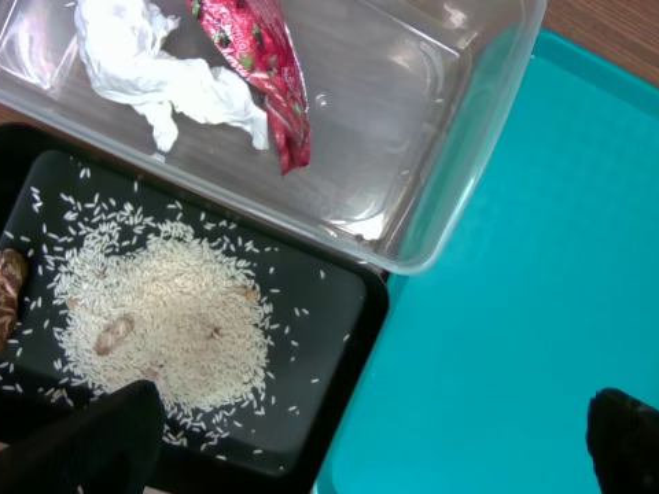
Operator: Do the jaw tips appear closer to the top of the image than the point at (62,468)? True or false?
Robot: True.
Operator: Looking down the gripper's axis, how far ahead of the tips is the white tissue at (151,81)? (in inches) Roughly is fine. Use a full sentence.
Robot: Ignoring sideways offset, the white tissue at (151,81) is ahead of the fingertips along the gripper's pointing direction by 8 inches.
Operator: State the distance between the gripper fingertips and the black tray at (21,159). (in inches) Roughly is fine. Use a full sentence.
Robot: From the fingertips, the distance to the black tray at (21,159) comes to 13 inches.
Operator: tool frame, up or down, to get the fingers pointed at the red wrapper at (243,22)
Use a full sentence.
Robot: To aim directly at the red wrapper at (243,22), the end effector must shift, in its own frame, up.
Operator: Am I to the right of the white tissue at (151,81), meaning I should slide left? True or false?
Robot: True
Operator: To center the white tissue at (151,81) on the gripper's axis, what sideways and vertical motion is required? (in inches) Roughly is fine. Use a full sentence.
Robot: In the tool frame, pointing the fingers straight at the white tissue at (151,81) calls for a shift of 5 inches to the left and 2 inches up.
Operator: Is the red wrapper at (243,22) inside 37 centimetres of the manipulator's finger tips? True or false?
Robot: True
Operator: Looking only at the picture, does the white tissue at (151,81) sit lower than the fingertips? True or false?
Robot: False.
